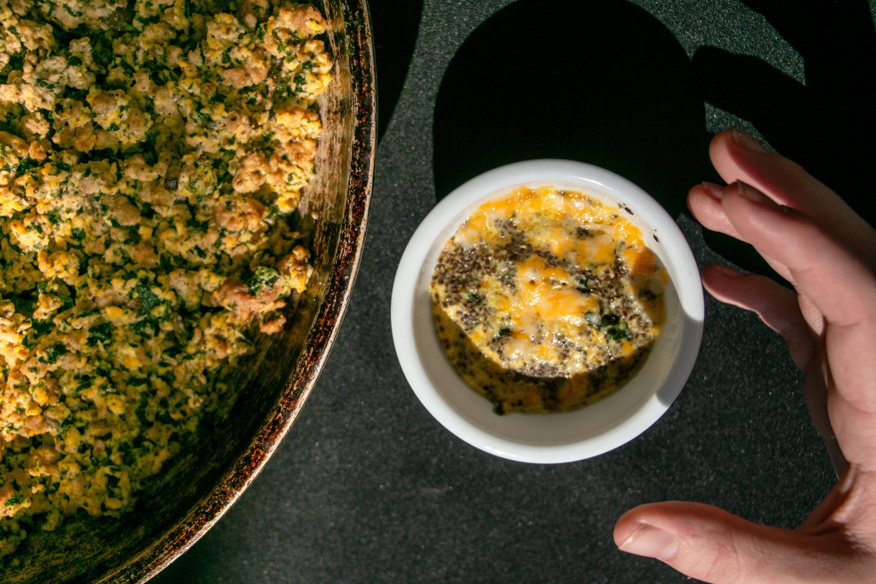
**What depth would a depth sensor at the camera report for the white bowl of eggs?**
Approximately 189 mm.

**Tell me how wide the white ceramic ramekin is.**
Approximately 88 mm.

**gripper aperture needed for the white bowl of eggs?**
Approximately 90 mm.

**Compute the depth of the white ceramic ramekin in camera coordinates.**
Approximately 192 mm.

